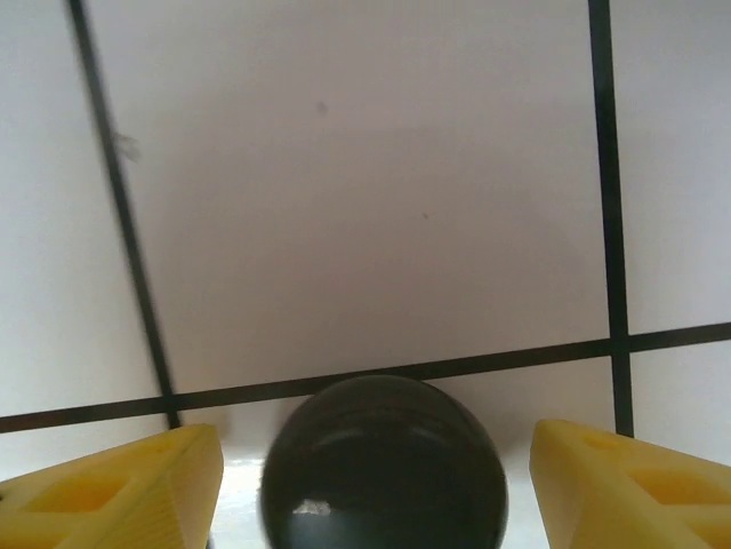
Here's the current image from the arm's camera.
Please tell me the depth of the black case at x=383, y=475 as seen from the camera. Measure in cm. Round it. Leave out the unit.

8

What's the z-distance of the point at x=286, y=162 from the camera? Measure in cm. Round it. Leave out the unit.

9

I'd like the distance from the camera to the point at x=186, y=230. Measure in cm. Round it. Leave out the unit.

9

What's the camera's distance to the point at x=175, y=373? Measure in cm. Round it. Leave out the unit.

10

Checking: how far is the point at x=579, y=125 from my camera right now? Measure in cm. Round it. Leave out the unit.

9

Does the point at x=250, y=238 fall at a range of less than 4 centimeters from the camera?

no

